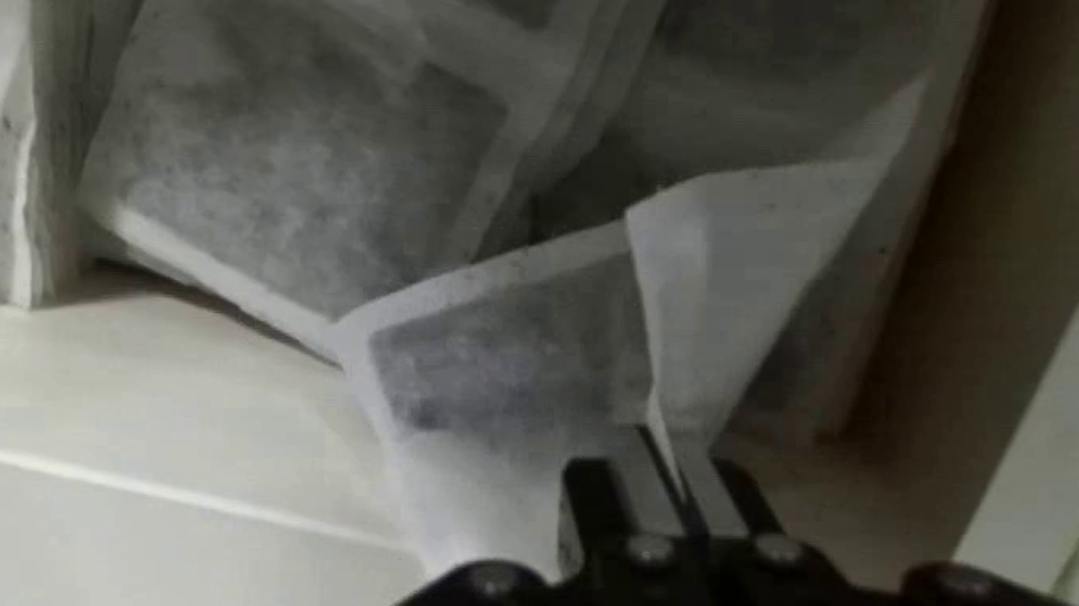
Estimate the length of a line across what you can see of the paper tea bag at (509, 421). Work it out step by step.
Real size ≈ 4.3 cm
Endpoints: (387, 461), (649, 377)
Size in the image = √((649 − 387)² + (461 − 377)²) = 275 px
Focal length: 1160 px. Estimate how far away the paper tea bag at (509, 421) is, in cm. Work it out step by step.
Depth = focal length × real size ÷ size in the image = 1160 × 4.3 ÷ 275 = 18.1 cm
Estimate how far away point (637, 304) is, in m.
0.17
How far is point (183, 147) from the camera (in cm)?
21.6
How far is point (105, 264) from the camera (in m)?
0.23
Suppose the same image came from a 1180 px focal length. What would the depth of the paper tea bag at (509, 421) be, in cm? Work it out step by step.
Depth = focal length × real size ÷ size in the image = 1180 × 4.3 ÷ 275 = 18.5 cm
